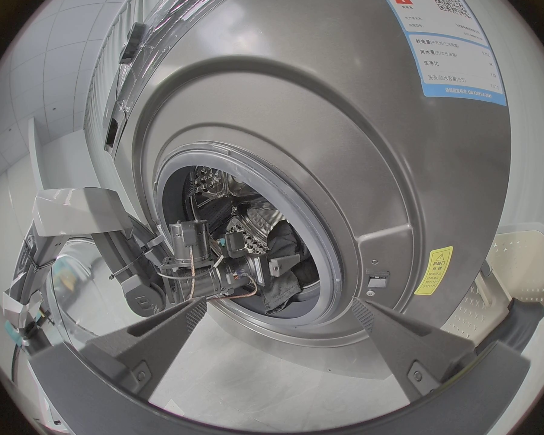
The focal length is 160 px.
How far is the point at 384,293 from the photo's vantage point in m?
0.119

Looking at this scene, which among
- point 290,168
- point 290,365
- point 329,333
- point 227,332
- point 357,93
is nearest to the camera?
point 357,93

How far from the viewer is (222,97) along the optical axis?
0.333 ft

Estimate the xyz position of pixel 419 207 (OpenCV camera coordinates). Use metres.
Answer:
(0.090, -0.006, 0.074)

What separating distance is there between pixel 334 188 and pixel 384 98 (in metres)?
0.063

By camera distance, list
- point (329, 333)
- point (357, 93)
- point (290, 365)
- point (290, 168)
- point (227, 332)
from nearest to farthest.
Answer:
1. point (357, 93)
2. point (290, 168)
3. point (329, 333)
4. point (290, 365)
5. point (227, 332)

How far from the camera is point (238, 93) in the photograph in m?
0.095

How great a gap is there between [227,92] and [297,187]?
0.298 feet

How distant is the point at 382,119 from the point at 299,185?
0.225 ft

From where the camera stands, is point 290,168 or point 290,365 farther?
point 290,365

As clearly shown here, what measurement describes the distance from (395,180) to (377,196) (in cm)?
1.6

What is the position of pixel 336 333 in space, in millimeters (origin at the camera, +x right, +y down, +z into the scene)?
(97, 177, 194)

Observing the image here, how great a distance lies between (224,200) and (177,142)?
396 millimetres

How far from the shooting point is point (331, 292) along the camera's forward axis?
5.75 inches

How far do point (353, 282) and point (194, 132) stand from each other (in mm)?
211

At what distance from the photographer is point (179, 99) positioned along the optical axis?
117 millimetres

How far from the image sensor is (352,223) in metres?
0.109

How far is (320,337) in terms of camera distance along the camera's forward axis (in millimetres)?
222

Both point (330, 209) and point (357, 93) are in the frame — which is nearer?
point (357, 93)

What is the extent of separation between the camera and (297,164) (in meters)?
0.107

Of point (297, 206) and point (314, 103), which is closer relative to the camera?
point (314, 103)

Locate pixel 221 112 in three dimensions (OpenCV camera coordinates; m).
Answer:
(-0.041, -0.085, 0.110)

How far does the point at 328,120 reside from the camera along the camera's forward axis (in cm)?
8.0
